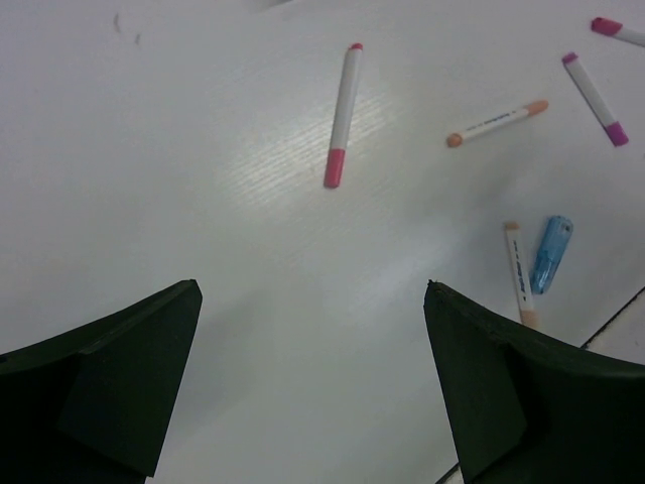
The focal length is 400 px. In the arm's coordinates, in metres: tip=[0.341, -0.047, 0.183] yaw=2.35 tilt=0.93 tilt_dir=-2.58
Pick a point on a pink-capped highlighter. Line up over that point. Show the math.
Pink-capped highlighter: pixel (581, 78)
Going straight down, the gripper lands at: (255, 271)
Offset right in the image ≈ 0.345 m
Offset up in the image ≈ 0.199 m
Image right, in the arm's axes = (cos(yaw), sin(yaw)) = (cos(2.35), sin(2.35)) = (-0.703, 0.711)
Image up, in the arm's axes = (-sin(yaw), cos(yaw)) = (-0.711, -0.703)
Move = offset right * image right + offset up * image up = 0.345 * (-0.703, 0.711) + 0.199 * (-0.711, -0.703) = (-0.384, 0.105) m
Target = tip + move = (0.341, -0.047) + (-0.384, 0.105) = (-0.043, 0.058) m
Distance to move = sqrt((-0.384)^2 + 0.105^2) = 0.398 m
Lined up before the move (within 0.02 m)? 0.398 >= 0.02, so no
